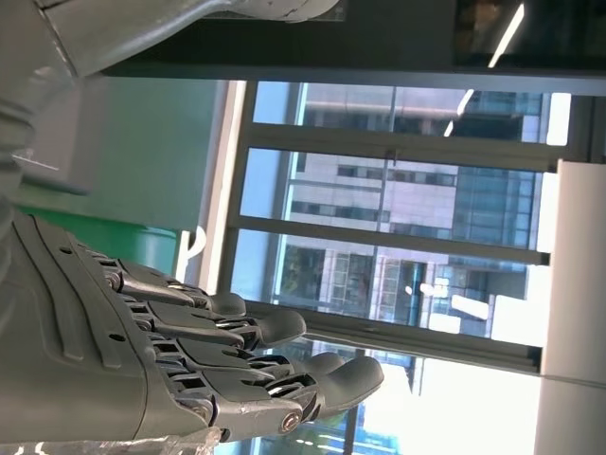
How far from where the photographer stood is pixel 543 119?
2.23 m

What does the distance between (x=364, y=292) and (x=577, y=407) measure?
1.13 metres

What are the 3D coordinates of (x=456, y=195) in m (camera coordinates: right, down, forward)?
(0.847, -0.174, 2.282)

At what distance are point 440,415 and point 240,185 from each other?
170.8 centimetres

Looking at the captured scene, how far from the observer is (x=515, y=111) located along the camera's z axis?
7.432 ft

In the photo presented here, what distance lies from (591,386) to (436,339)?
709 mm

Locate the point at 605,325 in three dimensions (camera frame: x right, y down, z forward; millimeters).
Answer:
(1445, 470, 1977)

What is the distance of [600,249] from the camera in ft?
6.67

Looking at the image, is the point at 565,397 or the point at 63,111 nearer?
the point at 63,111

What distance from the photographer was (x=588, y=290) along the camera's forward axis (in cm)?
201.5

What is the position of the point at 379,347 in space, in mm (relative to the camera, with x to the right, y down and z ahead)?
(416, 658, 2247)

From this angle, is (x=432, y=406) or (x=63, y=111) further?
(x=432, y=406)

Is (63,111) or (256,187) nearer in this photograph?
(63,111)

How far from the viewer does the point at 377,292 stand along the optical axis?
7.569 feet

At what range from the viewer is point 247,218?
2.48 metres

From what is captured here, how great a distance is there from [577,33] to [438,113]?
2.08 m

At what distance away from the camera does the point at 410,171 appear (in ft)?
7.72

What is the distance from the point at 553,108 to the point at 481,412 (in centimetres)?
166.2

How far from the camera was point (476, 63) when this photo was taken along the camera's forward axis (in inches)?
15.71

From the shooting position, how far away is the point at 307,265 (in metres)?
2.40

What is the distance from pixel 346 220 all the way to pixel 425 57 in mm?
1989
